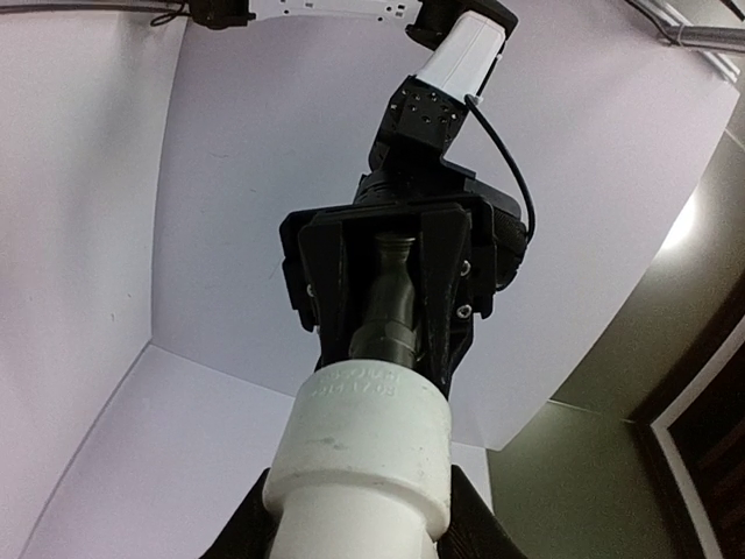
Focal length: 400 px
**Question:** After rotating the image 180 degrees, would the fitting at <367, 454> be shown higher than the faucet at <391, 303>?
1: no
2: yes
**Answer:** 2

**Question:** Suppose a lens blur is added that grows stronger with distance from the camera. Which of the fitting at <367, 454> or the faucet at <391, 303> would be more blurred?
1: the fitting
2: the faucet
**Answer:** 2

**Question:** Suppose someone insists the fitting at <367, 454> is not farther from the camera than the faucet at <391, 303>. Are they wrong or right?
1: right
2: wrong
**Answer:** 1

